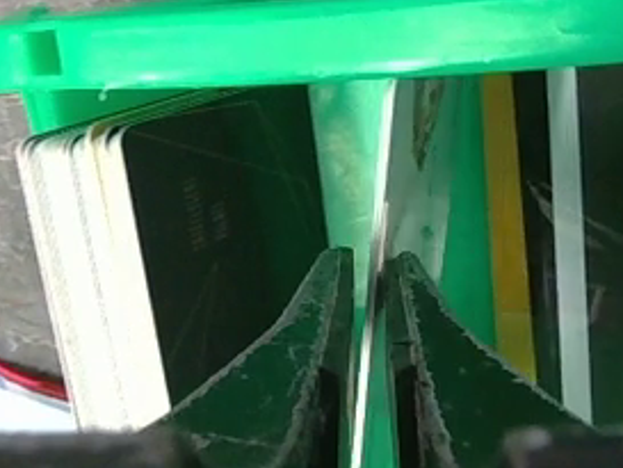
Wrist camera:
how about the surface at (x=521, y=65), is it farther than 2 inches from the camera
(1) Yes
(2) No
1
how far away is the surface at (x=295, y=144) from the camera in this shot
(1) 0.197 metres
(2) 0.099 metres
1
